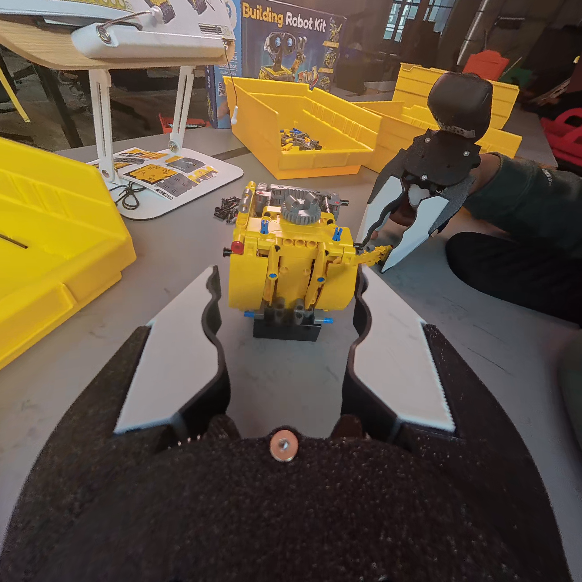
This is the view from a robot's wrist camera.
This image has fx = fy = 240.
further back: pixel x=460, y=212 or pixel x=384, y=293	Pixel x=460, y=212
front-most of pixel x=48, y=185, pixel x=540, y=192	Pixel x=48, y=185
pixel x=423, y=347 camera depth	8.1 cm
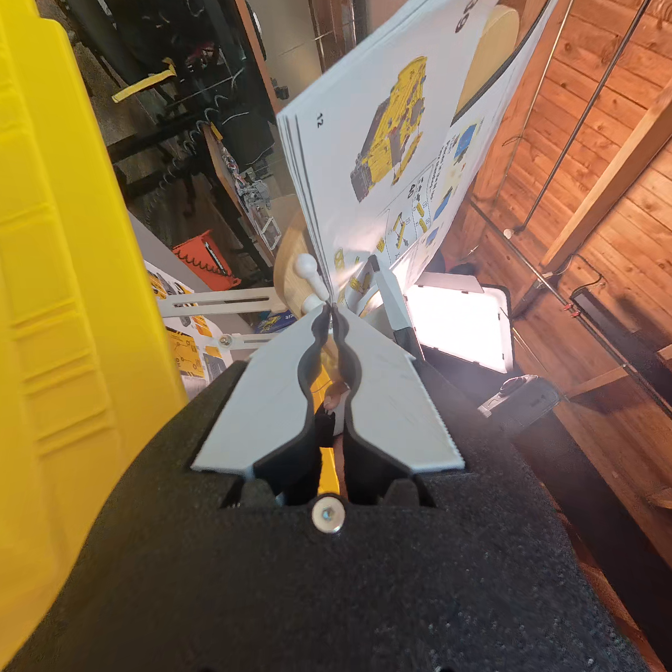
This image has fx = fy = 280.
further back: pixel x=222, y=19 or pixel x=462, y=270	Pixel x=462, y=270
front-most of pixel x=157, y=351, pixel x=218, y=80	Pixel x=157, y=351
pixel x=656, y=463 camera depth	296.1 cm
